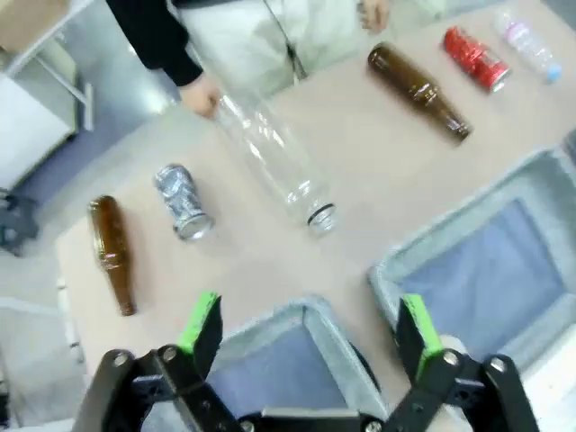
When the spot at pixel column 407, row 91 and the spot at pixel column 345, row 27 are compared by camera distance, the farther is the spot at pixel column 345, row 27.
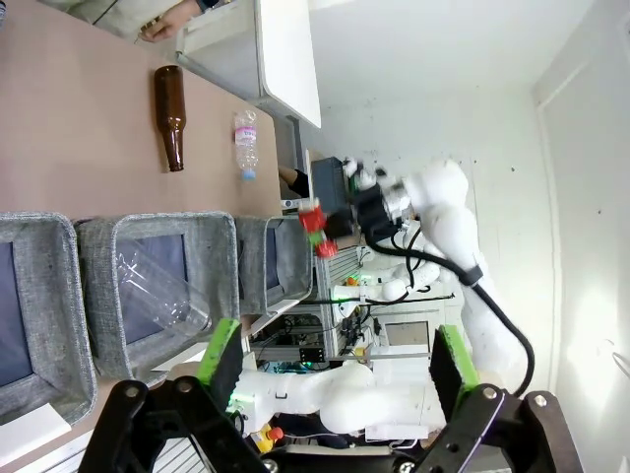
When the spot at pixel column 386, row 226 and the spot at pixel column 488, row 106 are compared by camera distance, the farther is the spot at pixel column 488, row 106.
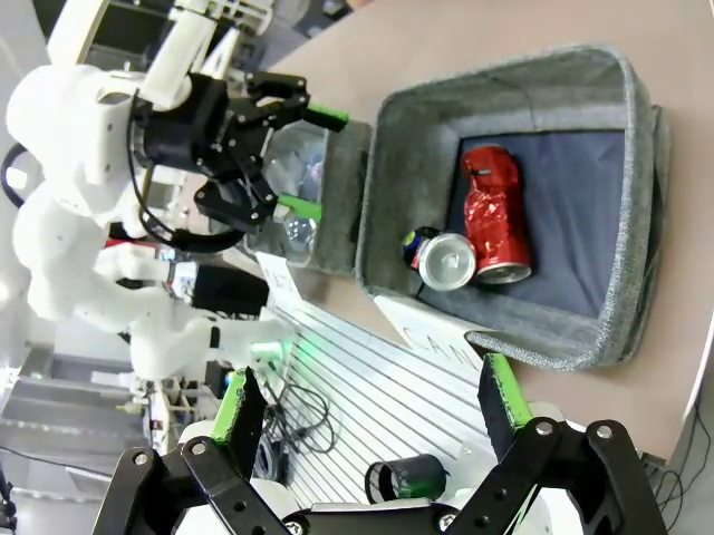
When the spot at pixel column 605, row 54 and the spot at pixel column 286, row 365 are compared by camera distance, the farther is the spot at pixel column 286, row 365.
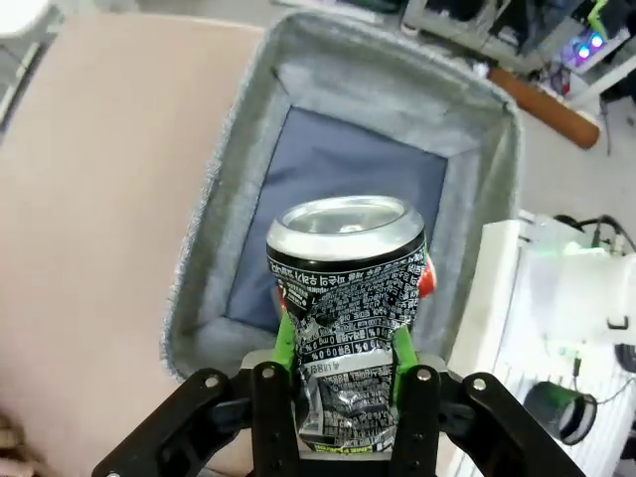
When the spot at pixel column 388, row 286 and the spot at pixel column 441, row 201 are compared by camera distance, the farther is the spot at pixel column 441, row 201.
